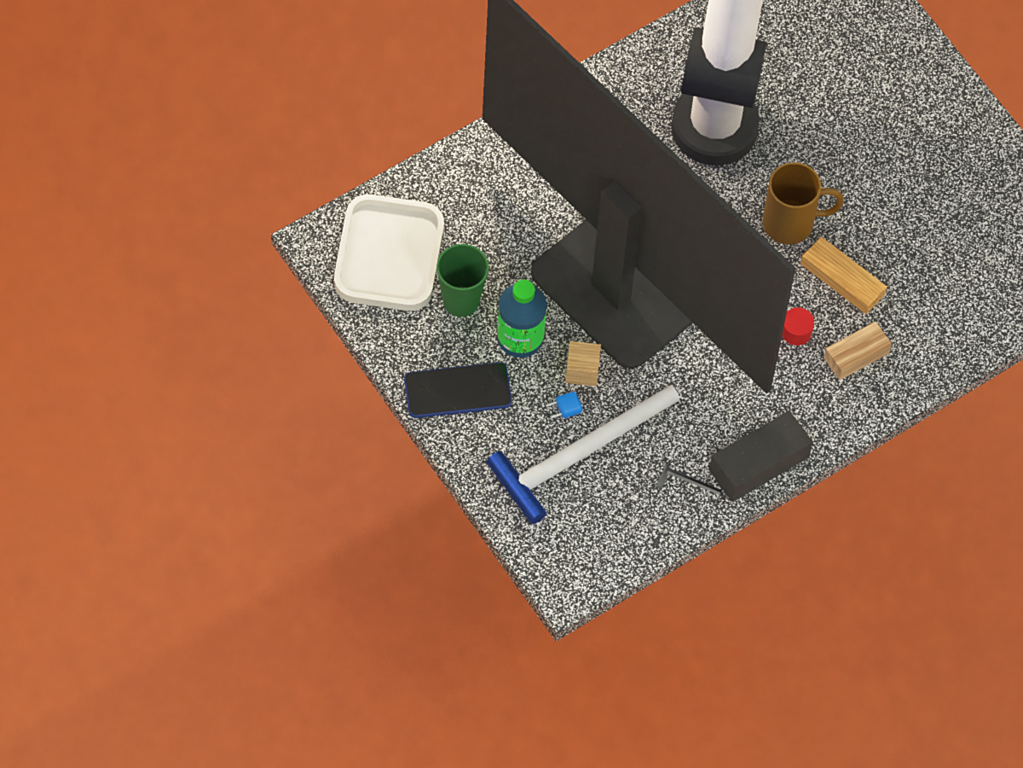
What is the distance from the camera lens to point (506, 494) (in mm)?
5449

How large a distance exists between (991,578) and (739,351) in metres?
1.06

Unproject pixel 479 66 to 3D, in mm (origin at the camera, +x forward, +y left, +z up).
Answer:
(6676, 54, 534)

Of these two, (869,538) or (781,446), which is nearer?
(781,446)

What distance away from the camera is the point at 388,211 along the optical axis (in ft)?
18.49

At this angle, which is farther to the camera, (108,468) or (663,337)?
(108,468)

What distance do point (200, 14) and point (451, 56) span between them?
43.2cm

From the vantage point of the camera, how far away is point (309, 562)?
6262 millimetres

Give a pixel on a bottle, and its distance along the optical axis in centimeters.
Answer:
(521, 319), 545.0 centimeters

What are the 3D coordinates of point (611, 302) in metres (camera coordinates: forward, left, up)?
(5.569, -0.141, 0.115)

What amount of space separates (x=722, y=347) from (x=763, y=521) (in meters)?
0.94

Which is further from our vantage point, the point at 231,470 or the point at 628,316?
the point at 231,470

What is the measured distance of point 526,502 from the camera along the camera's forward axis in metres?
5.42

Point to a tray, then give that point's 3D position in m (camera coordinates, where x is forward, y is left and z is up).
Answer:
(389, 253), at (5.607, 0.173, 0.185)

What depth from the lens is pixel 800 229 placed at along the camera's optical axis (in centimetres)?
560.1

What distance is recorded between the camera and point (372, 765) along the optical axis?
6114 millimetres

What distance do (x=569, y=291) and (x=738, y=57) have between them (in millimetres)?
407

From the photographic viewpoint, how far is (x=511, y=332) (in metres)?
5.48

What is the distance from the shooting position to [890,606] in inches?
246.45
